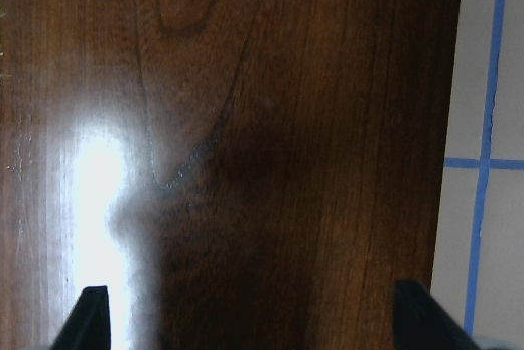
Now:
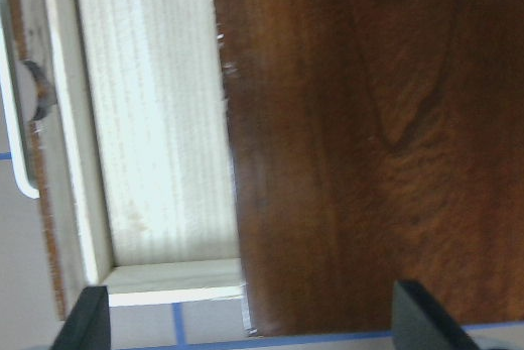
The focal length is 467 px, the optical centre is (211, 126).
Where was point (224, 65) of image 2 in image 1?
[1, 74]
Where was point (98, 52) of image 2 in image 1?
out of view
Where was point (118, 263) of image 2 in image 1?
out of view
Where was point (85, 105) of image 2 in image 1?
out of view
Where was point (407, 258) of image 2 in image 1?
[164, 306]
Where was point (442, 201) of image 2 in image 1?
[207, 251]
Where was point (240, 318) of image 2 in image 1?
hidden
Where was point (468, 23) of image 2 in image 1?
[254, 72]
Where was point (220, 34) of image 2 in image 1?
[1, 42]
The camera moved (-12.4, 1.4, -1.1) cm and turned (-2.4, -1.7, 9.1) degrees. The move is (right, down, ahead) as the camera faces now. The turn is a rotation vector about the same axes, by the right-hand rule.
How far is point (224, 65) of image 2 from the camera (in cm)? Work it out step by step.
Match in image 1: (1, 74)
Lens distortion: small
With the camera's turn undone = (1, 74) rotated by (2.4, 1.7, -9.1) degrees = (10, 88)
Disparity in x = 10 - 224 = -214 px
Pixels from centre = 10 - 211 = -201 px
Depth = (focal length * move right - pixels from centre * move ahead) / disparity = (467 * (-12.4) - (-201) * (-1.1)) / (-214) = (-5790.8 - 221.1) / (-214) = -6011.9 / (-214) = 28.1 cm
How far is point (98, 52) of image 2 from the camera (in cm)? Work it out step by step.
Match in image 1: out of view, so can't triangulate
Depth: about 37.2 cm
